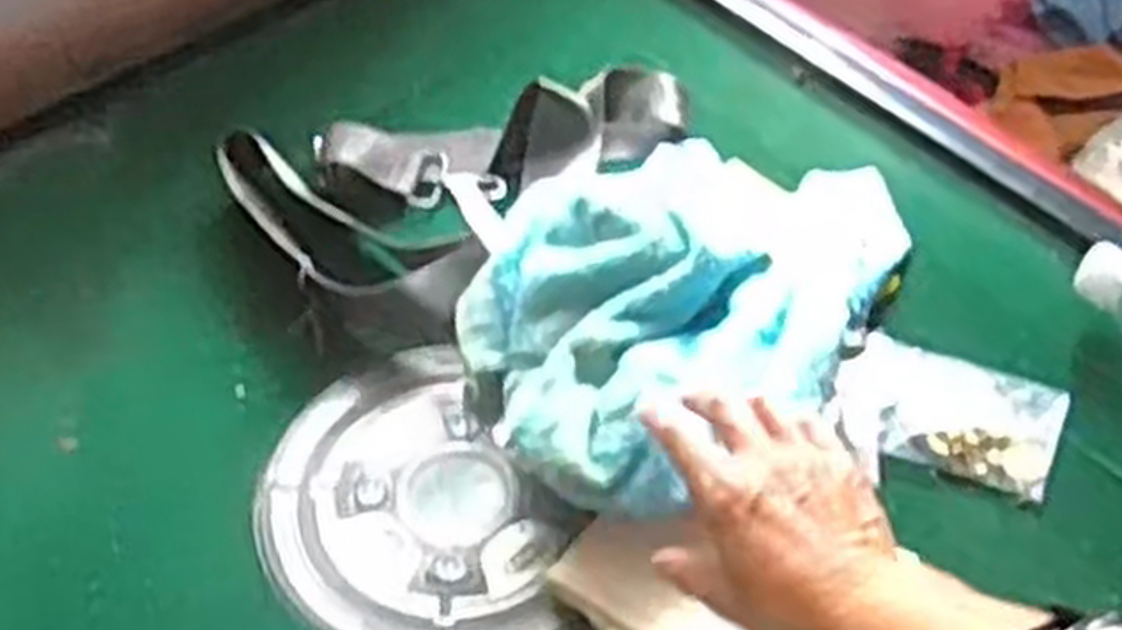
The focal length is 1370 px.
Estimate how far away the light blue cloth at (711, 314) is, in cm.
73.3
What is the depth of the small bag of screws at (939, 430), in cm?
73.5
